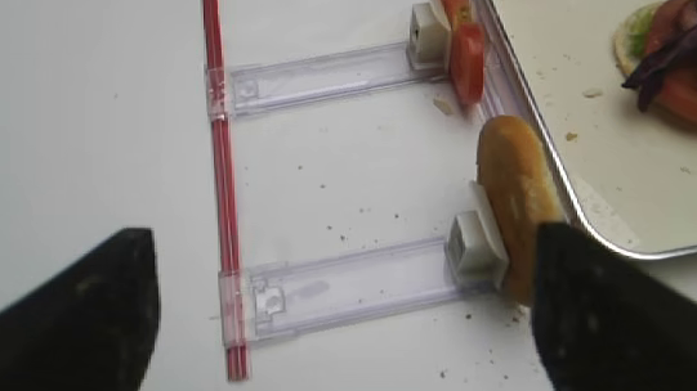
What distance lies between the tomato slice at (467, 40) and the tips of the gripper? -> 0.250 m
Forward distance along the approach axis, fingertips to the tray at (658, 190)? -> 0.208 m
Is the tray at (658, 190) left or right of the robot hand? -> right
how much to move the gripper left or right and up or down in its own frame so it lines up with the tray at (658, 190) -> right 0.176 m, then down 0.092 m
